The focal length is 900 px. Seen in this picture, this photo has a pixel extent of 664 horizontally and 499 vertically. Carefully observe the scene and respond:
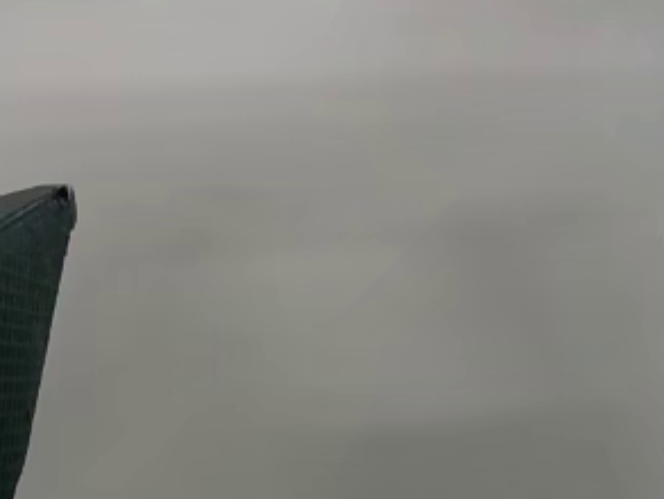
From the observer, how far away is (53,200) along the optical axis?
0.096 m

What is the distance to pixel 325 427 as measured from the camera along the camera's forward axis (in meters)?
0.120

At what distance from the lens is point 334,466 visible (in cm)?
11.7

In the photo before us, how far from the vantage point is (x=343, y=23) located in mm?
204

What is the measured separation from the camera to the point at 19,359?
0.084 metres

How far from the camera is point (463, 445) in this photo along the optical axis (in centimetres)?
12.0

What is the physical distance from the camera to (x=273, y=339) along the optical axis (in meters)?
0.129

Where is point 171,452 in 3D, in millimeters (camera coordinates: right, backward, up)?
(-19, -110, -24)

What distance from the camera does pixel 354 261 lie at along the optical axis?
14.3cm

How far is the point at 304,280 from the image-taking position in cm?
13.9
